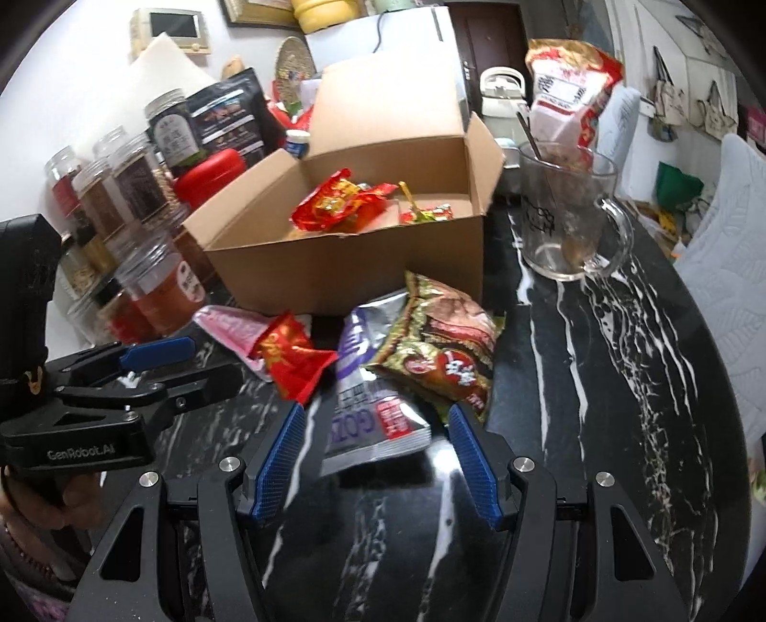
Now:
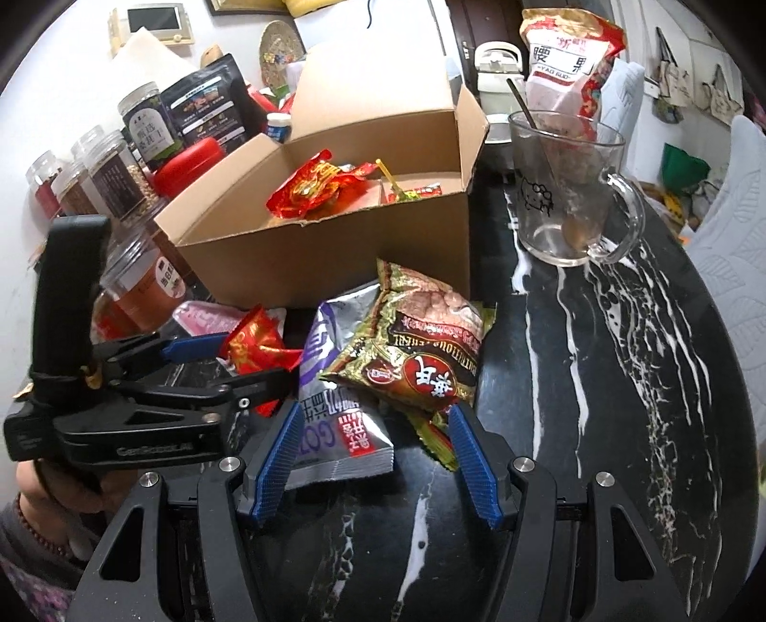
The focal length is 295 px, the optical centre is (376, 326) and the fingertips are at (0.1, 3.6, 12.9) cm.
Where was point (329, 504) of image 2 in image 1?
[362, 489]
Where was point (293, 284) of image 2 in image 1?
[320, 293]
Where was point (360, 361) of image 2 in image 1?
[399, 355]
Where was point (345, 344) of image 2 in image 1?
[379, 343]
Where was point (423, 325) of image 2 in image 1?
[448, 327]
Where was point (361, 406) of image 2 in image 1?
[399, 394]
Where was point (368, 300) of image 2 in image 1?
[397, 306]
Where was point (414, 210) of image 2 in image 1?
[438, 229]
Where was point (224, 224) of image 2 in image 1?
[249, 233]
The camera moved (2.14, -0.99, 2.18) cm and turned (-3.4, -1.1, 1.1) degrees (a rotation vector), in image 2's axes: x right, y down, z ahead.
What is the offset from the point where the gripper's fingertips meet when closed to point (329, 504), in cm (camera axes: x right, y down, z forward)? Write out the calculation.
Match in image 1: (362, 489)
Lens distortion: too large to triangulate
Estimated depth ~ 13.9 cm
Right of the camera ~ -2.6 cm
Down from the camera ~ 9.7 cm
From the fingertips = (right, down, depth) - fingertips = (-2.6, 9.7, 13.9) - (0.1, 3.6, 12.9) = (-2.7, 6.1, 1.0) cm
Between the fingers? no
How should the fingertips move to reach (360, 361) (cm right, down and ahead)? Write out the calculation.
Match in image 1: (399, 355)
Lens distortion: small
With the camera's turn undone = (399, 355) rotated by (3.4, 1.1, -1.1) degrees = (405, 337)
Parallax in x = 405 - 360 = 45 px
Pixels from centre = 405 - 376 = 29 px
Depth = (focal length * move right - pixels from centre * move ahead) / parallax = (295 * 2.14 - 29 * 2.18) / 45 = (631.3 - 63.22) / 45 = 568.08 / 45 = 12.6 cm
Right of the camera = (x - centre x) * depth / focal length = (360 - 376) * 12.6 / 295 = -0.7 cm
Down from the camera = (y - centre y) * depth / focal length = (361 - 326) * 12.6 / 295 = 1.5 cm
From the fingertips = (right, down, depth) - fingertips = (-0.7, 1.5, 12.6) - (0.1, 3.6, 12.9) = (-0.8, -2.1, -0.3) cm
Between the fingers? no
